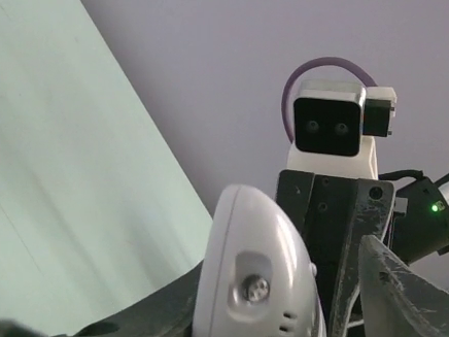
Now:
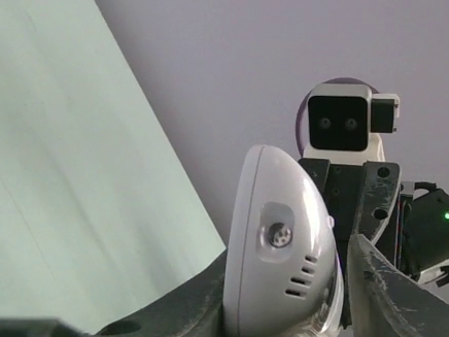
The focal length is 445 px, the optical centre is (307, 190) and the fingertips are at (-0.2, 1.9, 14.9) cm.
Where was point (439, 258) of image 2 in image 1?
[428, 250]
